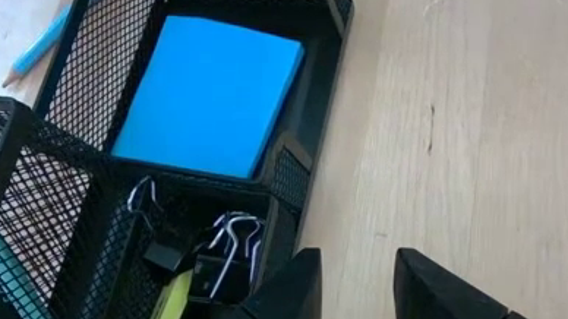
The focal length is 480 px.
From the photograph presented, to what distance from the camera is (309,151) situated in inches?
8.09

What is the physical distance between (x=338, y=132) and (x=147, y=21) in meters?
0.118

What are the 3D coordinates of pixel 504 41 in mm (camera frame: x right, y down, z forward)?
(95, -51, 202)

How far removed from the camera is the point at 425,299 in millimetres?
81

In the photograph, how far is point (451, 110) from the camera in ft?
0.648

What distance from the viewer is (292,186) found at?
185mm

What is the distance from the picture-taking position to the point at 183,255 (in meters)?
0.190

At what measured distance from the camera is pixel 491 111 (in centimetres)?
19.3

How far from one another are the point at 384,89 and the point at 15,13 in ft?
0.742

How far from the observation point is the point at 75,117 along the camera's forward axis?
21.4 cm

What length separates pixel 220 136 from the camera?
21.6 centimetres

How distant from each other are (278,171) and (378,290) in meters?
0.061

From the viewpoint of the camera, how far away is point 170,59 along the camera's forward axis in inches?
9.37

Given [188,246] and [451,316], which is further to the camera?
[188,246]

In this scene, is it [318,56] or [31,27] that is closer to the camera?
[318,56]

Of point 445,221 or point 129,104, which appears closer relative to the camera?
point 445,221

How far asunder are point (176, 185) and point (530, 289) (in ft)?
0.453

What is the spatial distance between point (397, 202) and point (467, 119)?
0.046 m

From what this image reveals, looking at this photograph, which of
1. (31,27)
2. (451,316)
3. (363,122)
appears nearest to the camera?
(451,316)

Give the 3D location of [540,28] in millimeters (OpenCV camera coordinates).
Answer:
(110, -56, 199)

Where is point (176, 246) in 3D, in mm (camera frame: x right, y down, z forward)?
(-43, 35, 191)

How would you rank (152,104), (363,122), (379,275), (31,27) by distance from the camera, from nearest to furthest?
(379,275) → (363,122) → (152,104) → (31,27)

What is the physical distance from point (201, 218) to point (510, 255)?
0.397ft
